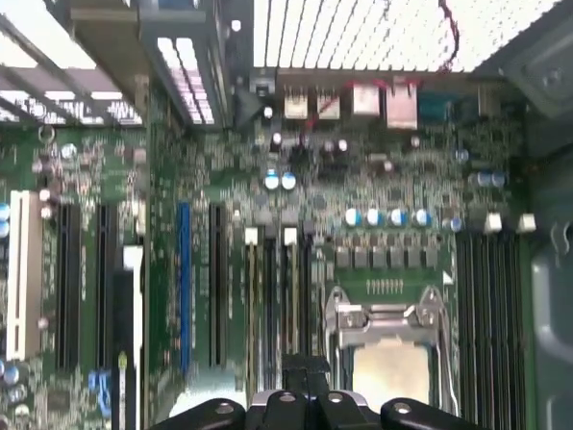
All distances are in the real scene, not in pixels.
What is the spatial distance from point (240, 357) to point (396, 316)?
0.091 metres

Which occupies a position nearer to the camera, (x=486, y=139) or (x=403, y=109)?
(x=403, y=109)

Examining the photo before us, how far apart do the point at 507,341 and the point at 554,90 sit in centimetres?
13.9

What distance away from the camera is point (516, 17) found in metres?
0.151

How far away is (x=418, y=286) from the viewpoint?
0.222 metres

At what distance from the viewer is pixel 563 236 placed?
0.683 feet

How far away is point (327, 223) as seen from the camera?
221 mm

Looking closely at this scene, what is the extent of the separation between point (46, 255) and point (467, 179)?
0.809ft

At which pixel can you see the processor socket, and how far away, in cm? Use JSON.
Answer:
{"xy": [387, 359], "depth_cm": 21.1}

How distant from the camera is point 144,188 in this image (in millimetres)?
154

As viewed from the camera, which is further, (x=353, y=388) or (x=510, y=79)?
(x=353, y=388)

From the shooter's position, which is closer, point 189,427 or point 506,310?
point 189,427

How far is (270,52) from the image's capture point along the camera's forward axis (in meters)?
0.172

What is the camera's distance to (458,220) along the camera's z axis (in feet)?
0.724

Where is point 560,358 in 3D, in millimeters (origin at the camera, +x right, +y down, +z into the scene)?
(154, 80, 211)

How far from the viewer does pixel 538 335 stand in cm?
22.5

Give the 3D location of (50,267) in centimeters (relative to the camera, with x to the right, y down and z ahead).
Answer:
(-13.0, 2.9, 20.5)

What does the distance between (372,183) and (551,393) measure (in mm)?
158
